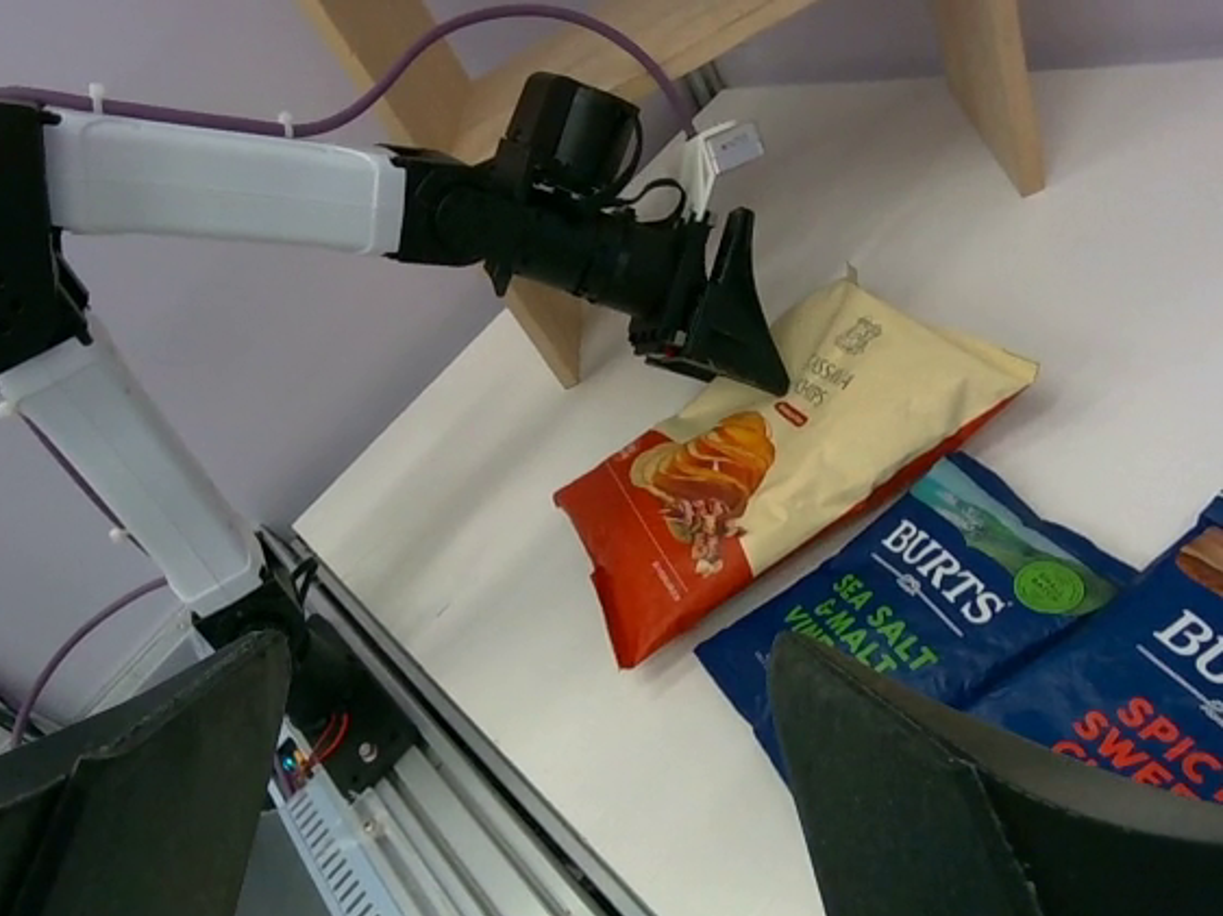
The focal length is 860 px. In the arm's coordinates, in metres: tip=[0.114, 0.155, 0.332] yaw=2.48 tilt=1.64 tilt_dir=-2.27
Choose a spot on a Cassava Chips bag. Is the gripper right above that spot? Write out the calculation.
Cassava Chips bag: pixel (740, 477)
Going straight down, the gripper lands: below the image
Offset right in the image ≈ -0.007 m
Offset up in the image ≈ 0.314 m
Image right, in the arm's axes = (cos(yaw), sin(yaw)) = (cos(2.48), sin(2.48)) = (-0.789, 0.614)
Image up, in the arm's axes = (-sin(yaw), cos(yaw)) = (-0.614, -0.789)
Move = offset right × image right + offset up × image up = -0.007 × (-0.789, 0.614) + 0.314 × (-0.614, -0.789) = (-0.187, -0.252) m
Goal = tip + move = (0.114, 0.155) + (-0.187, -0.252) = (-0.073, -0.097) m
Length of the move = √((-0.187)² + (-0.252)²) = 0.314 m
Lined up (within 0.02 m)? 0.314 ≥ 0.02, so no
